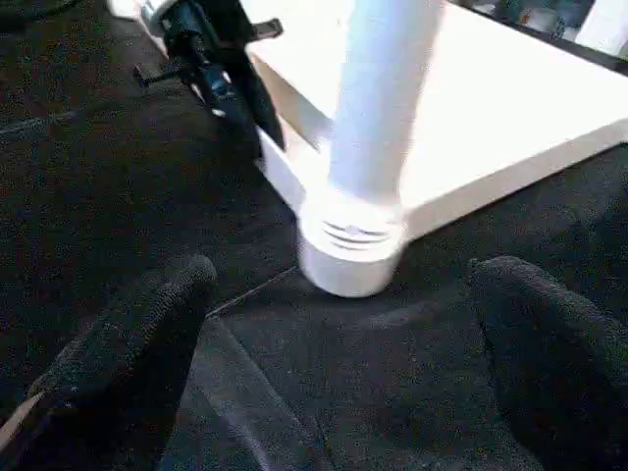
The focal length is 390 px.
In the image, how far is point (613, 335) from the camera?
2.55 inches

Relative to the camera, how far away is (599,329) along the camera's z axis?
0.066 m

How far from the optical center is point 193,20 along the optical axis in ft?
0.823

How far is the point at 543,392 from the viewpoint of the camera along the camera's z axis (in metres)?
0.075
